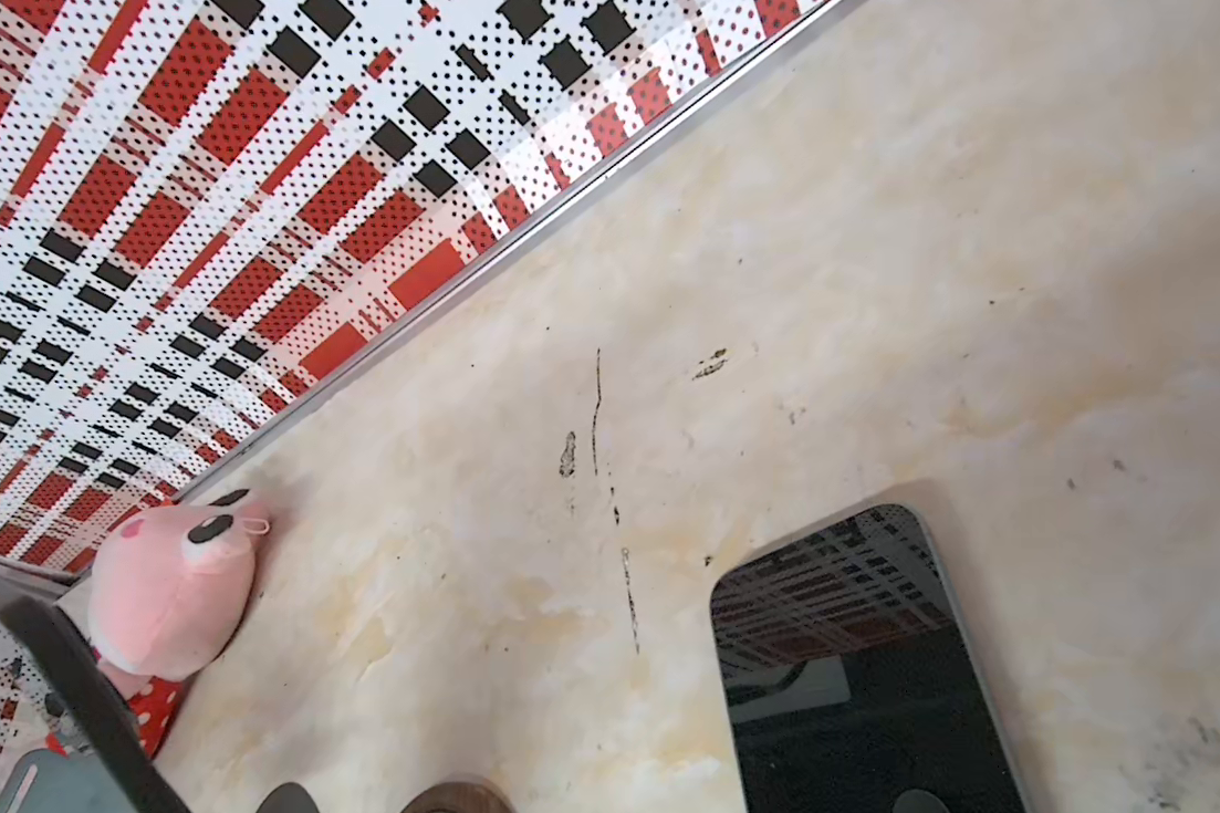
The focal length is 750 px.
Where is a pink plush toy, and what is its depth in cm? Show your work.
Position in the image: (174, 559)
Edge pixels: (154, 507), (207, 662)
Span in the image = sqrt((207 - 154)^2 + (662 - 507)^2) = 164 px
True span: about 9.5 cm
Distance = focal length * true span / span in the image = 750 * 9.5 / 164 = 43.4 cm
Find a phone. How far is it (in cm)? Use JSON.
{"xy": [874, 765], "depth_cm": 19.5}
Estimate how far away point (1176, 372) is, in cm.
19.1
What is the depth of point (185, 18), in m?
0.389
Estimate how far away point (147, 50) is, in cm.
40.1
